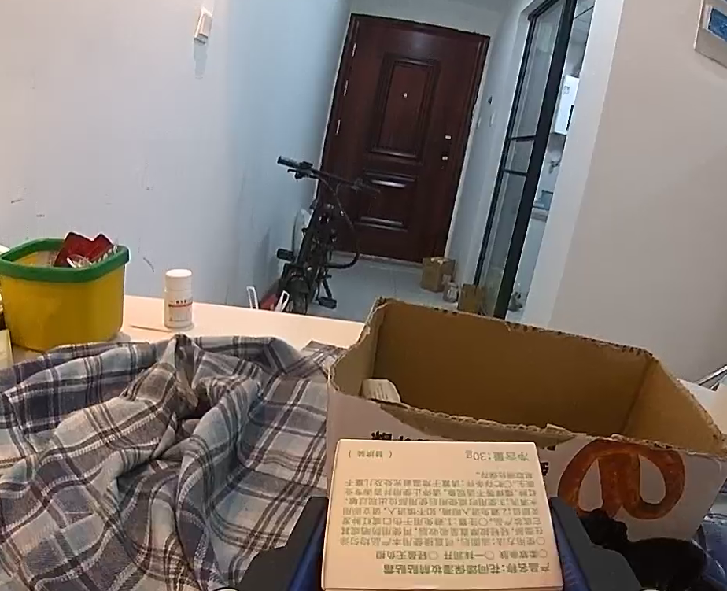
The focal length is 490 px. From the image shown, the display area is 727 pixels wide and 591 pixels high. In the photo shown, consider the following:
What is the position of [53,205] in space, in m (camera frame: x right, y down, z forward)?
(-0.578, -0.192, 0.758)

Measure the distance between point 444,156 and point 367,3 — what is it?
5.155 ft

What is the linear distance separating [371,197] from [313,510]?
417.2 cm

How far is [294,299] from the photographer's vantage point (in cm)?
205.1

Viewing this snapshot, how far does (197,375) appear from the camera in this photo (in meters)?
0.33

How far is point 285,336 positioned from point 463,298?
9.233 feet

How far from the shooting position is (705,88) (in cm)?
133.9

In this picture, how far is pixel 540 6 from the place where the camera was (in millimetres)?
2577

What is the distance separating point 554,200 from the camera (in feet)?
5.84

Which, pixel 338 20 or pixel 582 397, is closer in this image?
pixel 582 397

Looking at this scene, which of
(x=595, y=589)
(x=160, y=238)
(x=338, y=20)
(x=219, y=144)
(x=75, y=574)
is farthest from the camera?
(x=338, y=20)

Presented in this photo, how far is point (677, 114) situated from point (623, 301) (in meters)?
0.74

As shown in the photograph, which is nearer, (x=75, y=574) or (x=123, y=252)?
(x=75, y=574)

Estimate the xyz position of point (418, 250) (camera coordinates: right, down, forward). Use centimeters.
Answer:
(47.5, -40.0, 427.0)

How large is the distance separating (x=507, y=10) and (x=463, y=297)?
2.42m

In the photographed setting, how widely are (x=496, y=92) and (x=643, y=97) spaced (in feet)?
7.18

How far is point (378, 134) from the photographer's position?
4.02 meters

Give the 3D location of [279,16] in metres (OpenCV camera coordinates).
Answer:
(-0.410, -1.251, 1.878)

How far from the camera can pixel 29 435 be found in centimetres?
26.1

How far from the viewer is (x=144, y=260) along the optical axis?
119.9 centimetres

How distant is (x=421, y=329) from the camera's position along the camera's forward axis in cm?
33.1

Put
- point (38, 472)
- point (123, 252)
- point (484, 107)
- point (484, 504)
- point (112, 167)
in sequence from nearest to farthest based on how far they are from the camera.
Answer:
1. point (484, 504)
2. point (38, 472)
3. point (123, 252)
4. point (112, 167)
5. point (484, 107)

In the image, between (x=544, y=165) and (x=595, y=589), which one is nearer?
(x=595, y=589)
